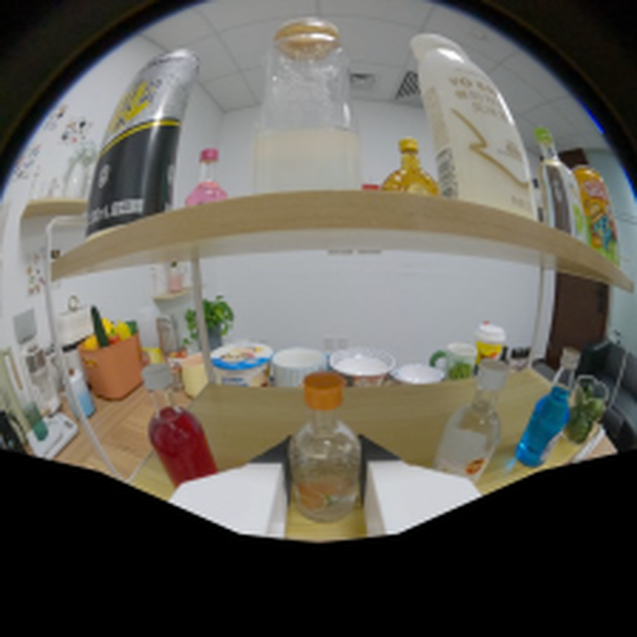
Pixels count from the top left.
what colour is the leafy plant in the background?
the leafy plant is green.
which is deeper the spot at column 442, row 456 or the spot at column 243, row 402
spot at column 243, row 402
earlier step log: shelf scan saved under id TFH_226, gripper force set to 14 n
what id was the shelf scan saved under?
TFH_226
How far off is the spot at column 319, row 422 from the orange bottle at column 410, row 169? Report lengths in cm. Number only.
20.3
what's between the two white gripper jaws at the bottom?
a clear glass bottle with an orange cap
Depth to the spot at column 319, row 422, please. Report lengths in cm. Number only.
10.3
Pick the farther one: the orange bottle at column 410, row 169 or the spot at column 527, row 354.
spot at column 527, row 354
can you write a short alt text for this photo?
a fisheye view of a wooden shelf unit in a white room, with assorted bottles, bowls and cups on it.
